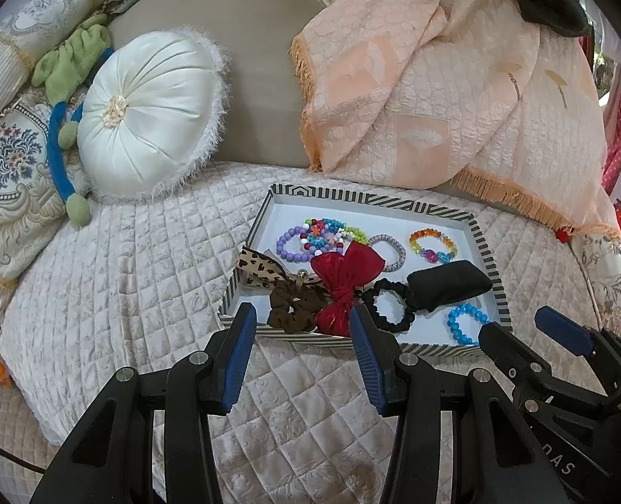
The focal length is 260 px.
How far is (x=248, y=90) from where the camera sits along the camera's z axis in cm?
43.2

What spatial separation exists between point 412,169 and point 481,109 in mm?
178

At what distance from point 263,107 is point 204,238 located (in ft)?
0.972

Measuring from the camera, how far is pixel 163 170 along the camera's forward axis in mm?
379

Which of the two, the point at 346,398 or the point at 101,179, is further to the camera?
the point at 101,179

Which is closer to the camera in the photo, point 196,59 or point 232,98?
point 196,59

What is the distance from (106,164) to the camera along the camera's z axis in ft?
1.161

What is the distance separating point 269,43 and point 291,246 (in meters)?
0.396

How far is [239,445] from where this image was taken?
0.573 ft

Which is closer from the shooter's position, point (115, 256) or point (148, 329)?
point (148, 329)

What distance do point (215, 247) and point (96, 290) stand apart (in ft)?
0.654

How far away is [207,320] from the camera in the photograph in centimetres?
26.6

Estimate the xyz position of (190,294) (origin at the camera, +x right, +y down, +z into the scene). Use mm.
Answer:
(-148, 53, 289)

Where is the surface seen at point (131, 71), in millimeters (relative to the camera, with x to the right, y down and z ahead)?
(-334, -342, 302)

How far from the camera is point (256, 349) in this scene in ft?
0.804

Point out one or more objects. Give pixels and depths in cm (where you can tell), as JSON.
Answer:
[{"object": "striped tray", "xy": [482, 246], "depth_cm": 31.7}, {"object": "leopard bow", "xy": [261, 267], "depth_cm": 27.2}, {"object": "brown scrunchie", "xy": [293, 311]}, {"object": "red bow", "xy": [347, 278], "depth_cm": 26.6}, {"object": "round white cushion", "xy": [147, 116], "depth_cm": 33.3}]

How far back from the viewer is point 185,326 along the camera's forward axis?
25.9 centimetres

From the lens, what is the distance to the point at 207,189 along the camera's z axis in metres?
0.436
